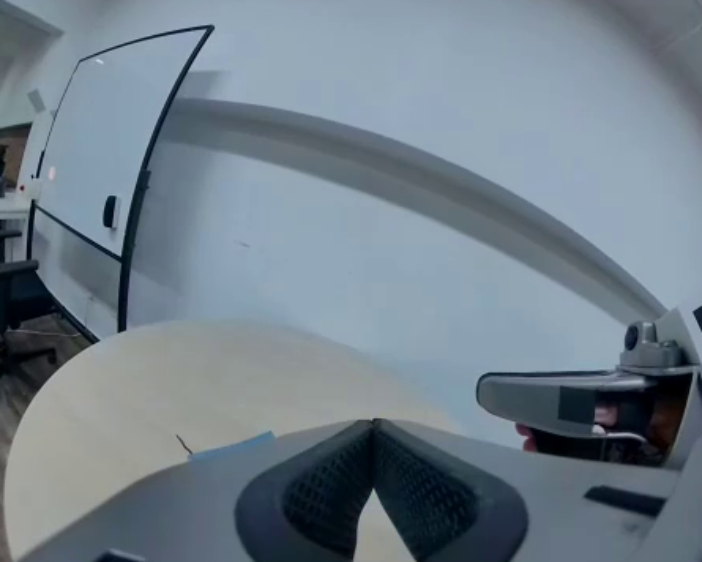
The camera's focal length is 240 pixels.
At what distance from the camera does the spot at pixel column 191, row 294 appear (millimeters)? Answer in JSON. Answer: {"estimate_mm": 1076}
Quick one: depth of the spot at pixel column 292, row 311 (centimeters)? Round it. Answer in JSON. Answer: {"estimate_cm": 101}
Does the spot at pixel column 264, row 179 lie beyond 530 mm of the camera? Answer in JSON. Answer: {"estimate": true}
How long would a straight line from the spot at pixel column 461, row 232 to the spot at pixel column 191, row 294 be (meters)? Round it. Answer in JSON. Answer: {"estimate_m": 1.27}
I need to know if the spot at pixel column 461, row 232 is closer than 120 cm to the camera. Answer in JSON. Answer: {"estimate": true}
